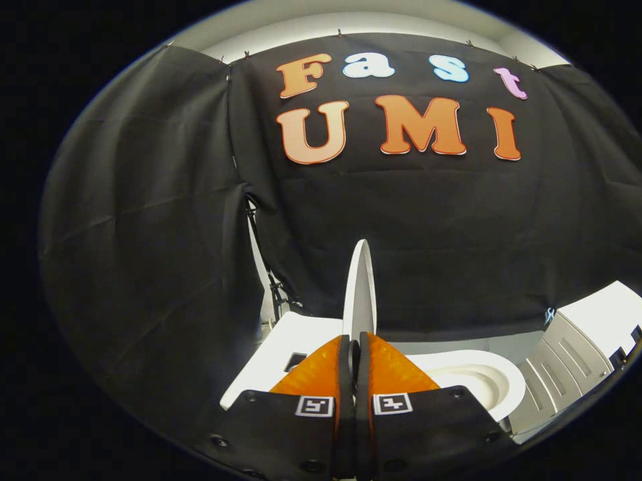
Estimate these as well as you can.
> Can you measure the surface at 310,255 to the bowl at 478,377? Tell me briefly.
Roughly 100.9 cm.
> Depth estimate for the surface at 244,159, please. Tell me briefly.
Maybe 99.8 cm.
> How far is the surface at 511,119 located from the surface at 397,208? Tell me briefly.
Roughly 90.4 cm.
> The surface at 176,306 is how far from the camera? Tell me briefly.
Roughly 65.4 cm from the viewpoint.
